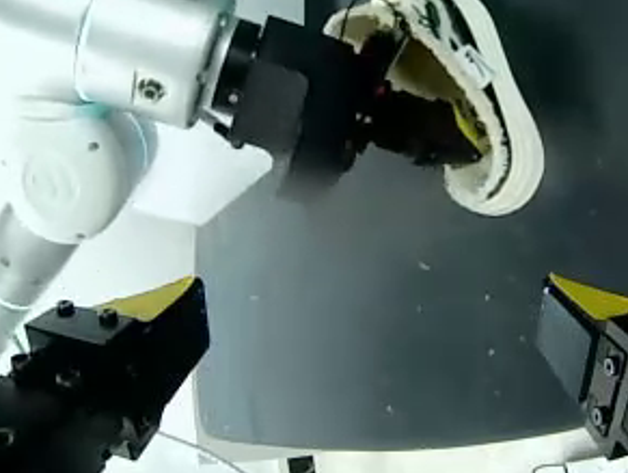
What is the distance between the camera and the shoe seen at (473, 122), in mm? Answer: 308 mm
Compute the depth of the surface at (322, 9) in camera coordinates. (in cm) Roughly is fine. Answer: 61 cm
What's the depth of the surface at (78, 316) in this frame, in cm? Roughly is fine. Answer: 9 cm
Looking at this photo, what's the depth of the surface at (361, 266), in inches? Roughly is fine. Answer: 18 in
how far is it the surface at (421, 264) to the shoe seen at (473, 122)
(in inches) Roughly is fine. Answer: 5 in
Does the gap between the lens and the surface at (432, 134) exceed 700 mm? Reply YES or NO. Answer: NO
